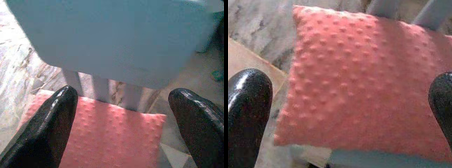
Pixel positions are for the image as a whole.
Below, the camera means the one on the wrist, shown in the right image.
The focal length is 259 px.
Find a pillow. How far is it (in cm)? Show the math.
Location: (384, 86)
Endpoints: (389, 152), (406, 23)
Size in the image = sqrt((406 - 389)^2 + (152 - 23)^2) = 130 px
True size: about 21.2 cm
Distance from the camera = focal length * true size / size in the image = 259 * 21.2 / 130 = 42.2 cm
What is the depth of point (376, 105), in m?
0.380
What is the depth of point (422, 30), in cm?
43.7
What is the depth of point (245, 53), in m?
0.726
